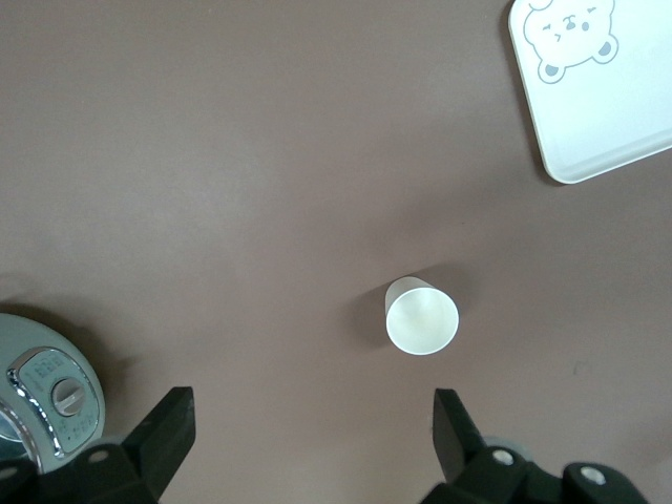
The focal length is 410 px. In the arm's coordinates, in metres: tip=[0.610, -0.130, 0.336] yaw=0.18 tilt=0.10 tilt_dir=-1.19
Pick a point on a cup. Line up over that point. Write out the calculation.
Cup: pixel (433, 310)
Spot straight below the gripper: (325, 256)
Offset right in the picture ≈ 0.125 m
Offset up in the picture ≈ -0.060 m
Picture right, in the arm's axes = (cos(yaw), sin(yaw)) = (cos(0.18), sin(0.18)) = (0.984, 0.179)
Picture up, in the arm's axes = (-sin(yaw), cos(yaw)) = (-0.179, 0.984)
Move = offset right × picture right + offset up × picture up = 0.125 × (0.984, 0.179) + (-0.060) × (-0.179, 0.984) = (0.134, -0.037) m
New position = tip + move = (0.610, -0.130) + (0.134, -0.037) = (0.744, -0.167) m
Length of the move = √(0.134² + (-0.037)²) = 0.139 m
Lined up to begin with (within 0.02 m)? 0.139 ≥ 0.02, so no
